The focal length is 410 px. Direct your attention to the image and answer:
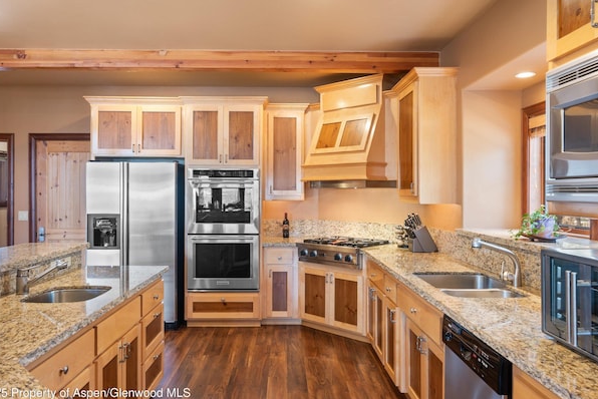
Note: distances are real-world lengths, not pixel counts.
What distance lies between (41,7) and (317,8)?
1924mm

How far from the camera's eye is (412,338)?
8.32 feet

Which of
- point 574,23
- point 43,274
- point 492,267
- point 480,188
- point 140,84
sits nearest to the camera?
point 574,23

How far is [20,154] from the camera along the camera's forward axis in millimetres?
4831

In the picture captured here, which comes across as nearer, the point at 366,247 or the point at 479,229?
the point at 479,229

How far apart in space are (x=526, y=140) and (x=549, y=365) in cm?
227

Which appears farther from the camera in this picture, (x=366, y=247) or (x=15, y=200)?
(x=15, y=200)

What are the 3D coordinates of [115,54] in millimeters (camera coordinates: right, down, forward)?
(-1654, -1309, 3652)

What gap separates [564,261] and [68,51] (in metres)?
4.01

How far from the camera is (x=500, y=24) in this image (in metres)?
2.71

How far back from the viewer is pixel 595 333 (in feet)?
4.05

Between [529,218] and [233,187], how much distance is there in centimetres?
270

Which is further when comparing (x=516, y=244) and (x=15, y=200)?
(x=15, y=200)

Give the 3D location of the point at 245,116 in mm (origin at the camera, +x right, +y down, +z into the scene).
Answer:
(-565, -870, 4277)

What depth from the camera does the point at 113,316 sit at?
2.01 metres

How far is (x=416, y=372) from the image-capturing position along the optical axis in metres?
2.48

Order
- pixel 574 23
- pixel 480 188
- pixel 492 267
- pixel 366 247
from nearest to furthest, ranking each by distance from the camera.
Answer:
1. pixel 574 23
2. pixel 492 267
3. pixel 480 188
4. pixel 366 247

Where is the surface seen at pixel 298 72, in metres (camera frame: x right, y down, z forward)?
(-0.01, -1.23, 3.94)

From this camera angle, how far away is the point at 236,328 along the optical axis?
422 centimetres

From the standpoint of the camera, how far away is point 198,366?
328 cm

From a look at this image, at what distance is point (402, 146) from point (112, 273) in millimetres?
2592

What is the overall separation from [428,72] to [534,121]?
0.86 meters

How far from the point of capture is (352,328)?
3834mm
